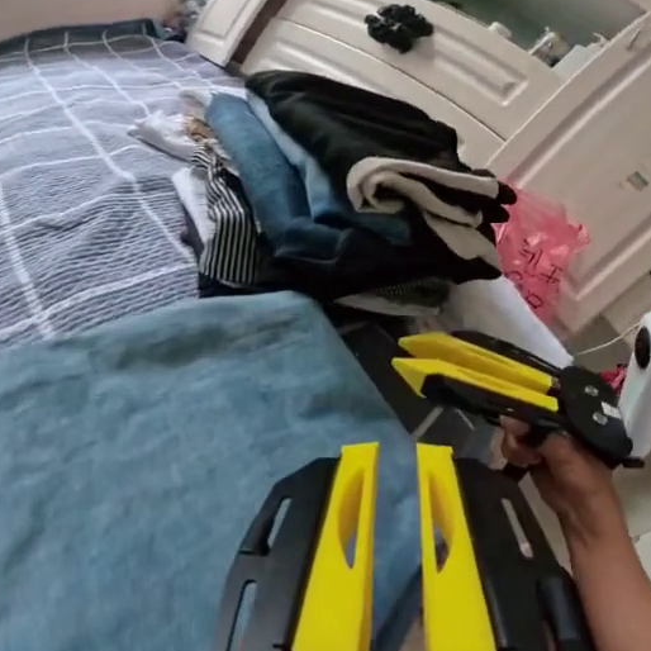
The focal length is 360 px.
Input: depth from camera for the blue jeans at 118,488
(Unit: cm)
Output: The estimated depth of the blue jeans at 118,488 from the camera is 16.5 centimeters.
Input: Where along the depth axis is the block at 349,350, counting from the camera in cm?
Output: I can't tell, because I don't see any block.
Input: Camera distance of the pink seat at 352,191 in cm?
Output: No pink seat in view, so I can't say.
